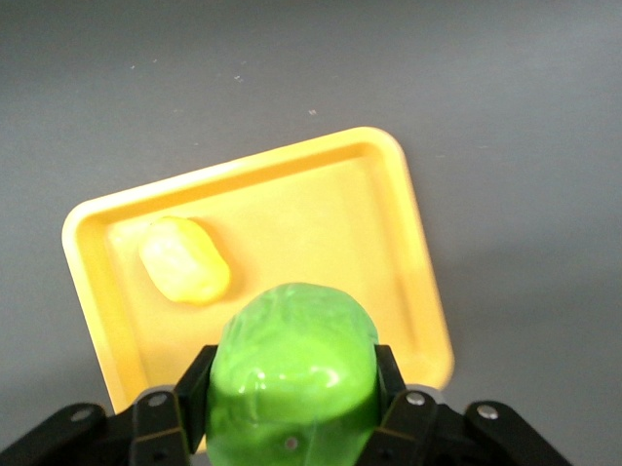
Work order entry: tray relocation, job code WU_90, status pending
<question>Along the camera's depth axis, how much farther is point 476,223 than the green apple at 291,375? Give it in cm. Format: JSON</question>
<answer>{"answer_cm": 25.6}</answer>
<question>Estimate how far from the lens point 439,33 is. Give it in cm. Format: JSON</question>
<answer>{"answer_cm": 36.0}</answer>
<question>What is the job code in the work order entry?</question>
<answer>WU_90</answer>
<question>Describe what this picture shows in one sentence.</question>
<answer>A black gripper holds a shiny, rounded green object near a yellow tray with a small yellow object in it, on a grey surface.</answer>
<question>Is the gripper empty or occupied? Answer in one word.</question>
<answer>Occupied</answer>
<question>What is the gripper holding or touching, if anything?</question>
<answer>A shiny, rounded green object</answer>
